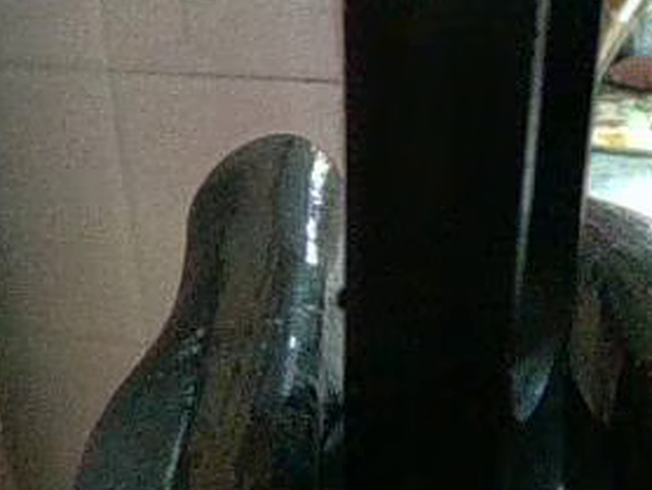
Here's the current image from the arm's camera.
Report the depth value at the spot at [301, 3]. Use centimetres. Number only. 61.0
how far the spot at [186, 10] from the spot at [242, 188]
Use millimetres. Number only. 580
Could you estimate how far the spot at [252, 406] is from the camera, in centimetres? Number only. 6.3
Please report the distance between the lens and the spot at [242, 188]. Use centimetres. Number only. 8.9
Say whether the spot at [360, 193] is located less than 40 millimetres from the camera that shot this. no
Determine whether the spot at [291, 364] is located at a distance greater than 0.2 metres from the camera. no
